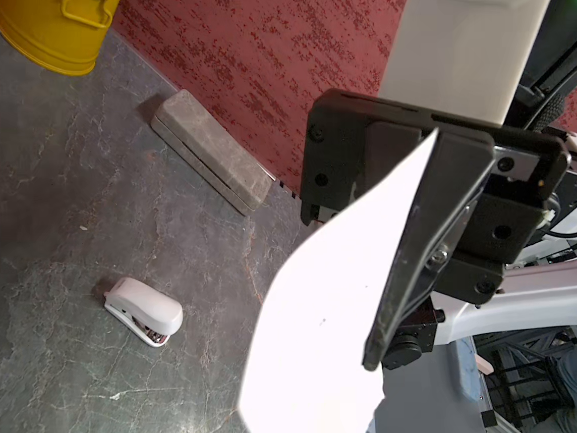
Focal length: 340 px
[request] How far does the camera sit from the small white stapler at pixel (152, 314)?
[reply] 27 centimeters
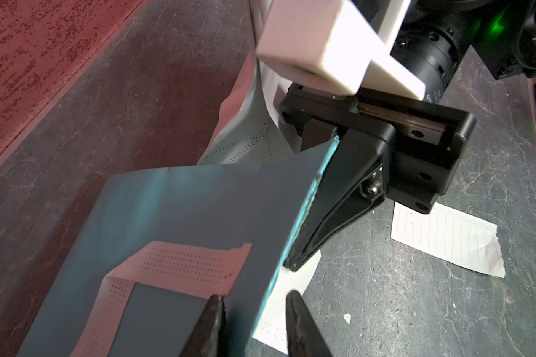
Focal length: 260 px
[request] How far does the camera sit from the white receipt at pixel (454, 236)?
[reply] 33 centimeters
